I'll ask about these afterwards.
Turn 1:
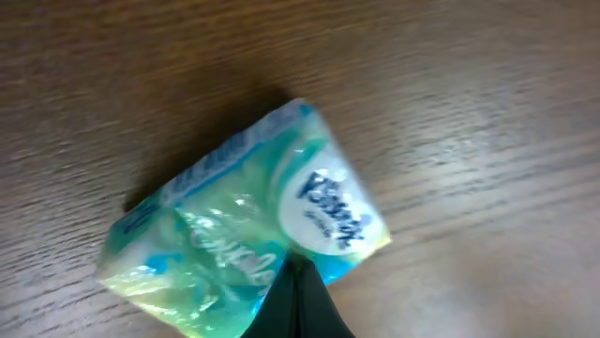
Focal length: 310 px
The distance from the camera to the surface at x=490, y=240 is 0.145 m.
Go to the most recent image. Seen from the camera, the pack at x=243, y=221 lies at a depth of 0.080 m.
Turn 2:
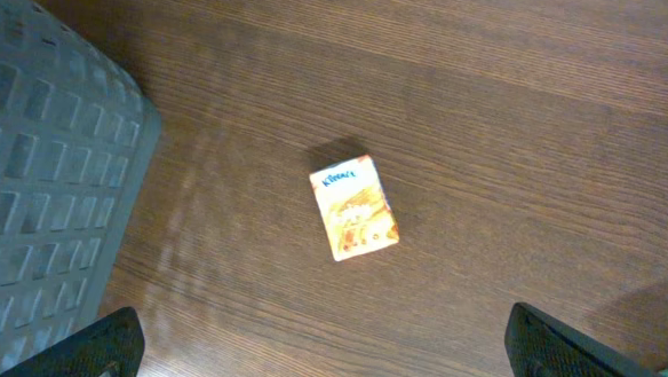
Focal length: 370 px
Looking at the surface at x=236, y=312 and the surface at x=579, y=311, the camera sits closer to the surface at x=579, y=311.
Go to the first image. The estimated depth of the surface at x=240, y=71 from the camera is 0.091 m.
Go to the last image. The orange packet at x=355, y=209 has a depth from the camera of 0.297 m.
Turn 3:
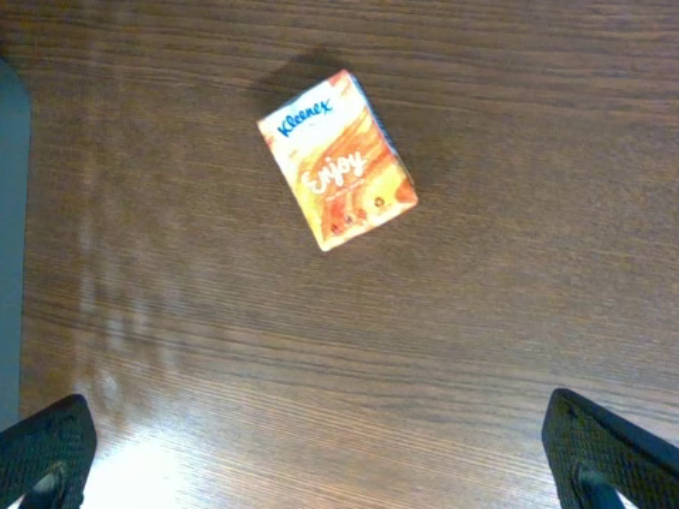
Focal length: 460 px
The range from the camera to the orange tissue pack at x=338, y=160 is 0.224 m.
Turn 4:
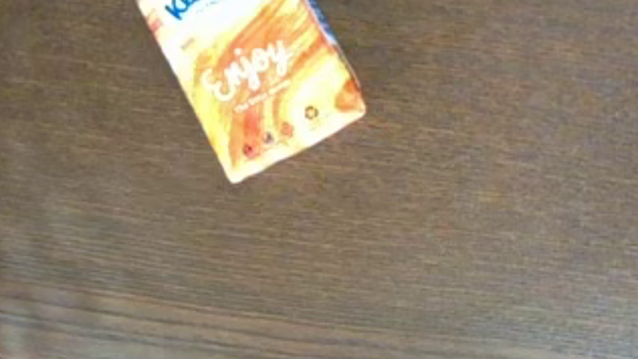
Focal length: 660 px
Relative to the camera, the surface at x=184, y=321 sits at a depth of 0.267 m.
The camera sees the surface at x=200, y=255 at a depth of 0.263 m.
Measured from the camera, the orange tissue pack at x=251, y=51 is 0.223 m away.
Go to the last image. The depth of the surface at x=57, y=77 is 0.261 m.
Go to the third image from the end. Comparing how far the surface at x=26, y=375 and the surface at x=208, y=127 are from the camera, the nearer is the surface at x=26, y=375.
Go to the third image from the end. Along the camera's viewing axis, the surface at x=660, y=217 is 0.285 m out.
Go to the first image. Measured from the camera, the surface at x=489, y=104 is 0.113 m away.
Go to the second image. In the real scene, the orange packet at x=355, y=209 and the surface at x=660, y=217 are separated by 0.233 m, point to point.
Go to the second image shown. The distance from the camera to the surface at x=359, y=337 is 0.314 m.
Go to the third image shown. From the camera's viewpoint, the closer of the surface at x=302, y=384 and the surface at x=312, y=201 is the surface at x=312, y=201.
